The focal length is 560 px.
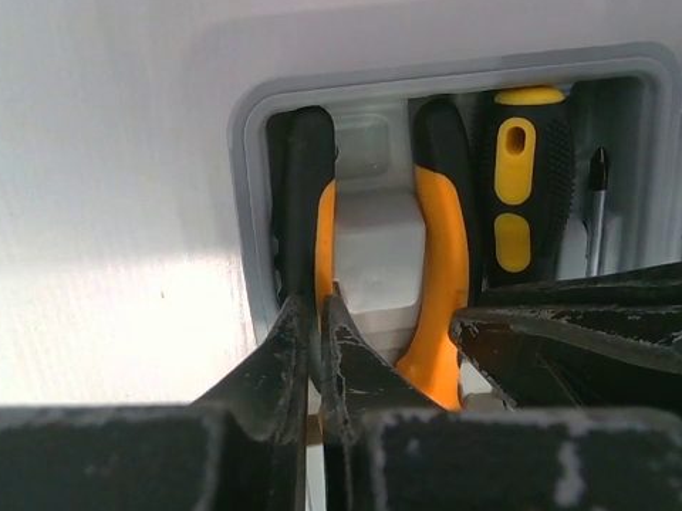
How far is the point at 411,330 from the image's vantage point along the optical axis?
173 mm

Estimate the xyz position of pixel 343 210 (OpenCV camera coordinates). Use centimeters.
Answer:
(0.0, -1.3, 15.7)

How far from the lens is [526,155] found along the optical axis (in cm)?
14.2

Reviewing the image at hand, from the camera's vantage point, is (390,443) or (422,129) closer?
(390,443)

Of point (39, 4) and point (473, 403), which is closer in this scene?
point (39, 4)

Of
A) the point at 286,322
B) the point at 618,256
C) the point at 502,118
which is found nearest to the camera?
the point at 286,322

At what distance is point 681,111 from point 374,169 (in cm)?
8.4

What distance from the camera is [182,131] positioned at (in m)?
0.154

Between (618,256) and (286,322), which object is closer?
(286,322)

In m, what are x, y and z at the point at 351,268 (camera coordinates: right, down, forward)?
(0.003, 0.004, 0.156)

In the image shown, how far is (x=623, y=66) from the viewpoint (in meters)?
0.141

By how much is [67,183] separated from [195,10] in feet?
0.200

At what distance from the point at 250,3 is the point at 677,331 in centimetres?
12.4

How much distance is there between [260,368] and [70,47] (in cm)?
10.6

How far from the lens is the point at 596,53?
0.460ft

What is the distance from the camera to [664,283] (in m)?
0.119

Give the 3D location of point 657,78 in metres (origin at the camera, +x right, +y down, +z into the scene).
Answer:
(0.081, -0.046, 0.142)

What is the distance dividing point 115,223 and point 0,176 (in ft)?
0.111

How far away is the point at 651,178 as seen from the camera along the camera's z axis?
153 millimetres

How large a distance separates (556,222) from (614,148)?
0.029 m

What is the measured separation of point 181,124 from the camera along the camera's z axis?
0.153m

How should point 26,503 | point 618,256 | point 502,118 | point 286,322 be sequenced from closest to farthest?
point 26,503
point 286,322
point 502,118
point 618,256

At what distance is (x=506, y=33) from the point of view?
0.507 feet
